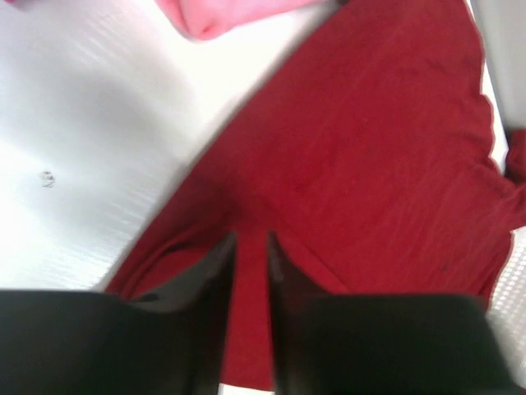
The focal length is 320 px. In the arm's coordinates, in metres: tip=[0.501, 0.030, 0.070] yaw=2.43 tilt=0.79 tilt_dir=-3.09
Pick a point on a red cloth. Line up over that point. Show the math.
Red cloth: at (355, 155)
Where the gripper would land: (201, 203)
Gap right in the picture ≈ 0.133 m
Gap up in the picture ≈ 0.011 m
Picture right, in the arm's axes = (cos(yaw), sin(yaw)) = (cos(2.43), sin(2.43)) = (-0.757, 0.653)
Picture up, in the arm's axes = (-sin(yaw), cos(yaw)) = (-0.653, -0.757)
Move = gap right · picture right + gap up · picture up = 0.133 · (-0.757, 0.653) + 0.011 · (-0.653, -0.757) = (-0.108, 0.079) m
Target = tip + move = (0.501, 0.030) + (-0.108, 0.079) = (0.393, 0.109) m
Length of the move = √((-0.108)² + 0.079²) = 0.134 m
Lined up already (within 0.02 m)? 0.134 ≥ 0.02, so no
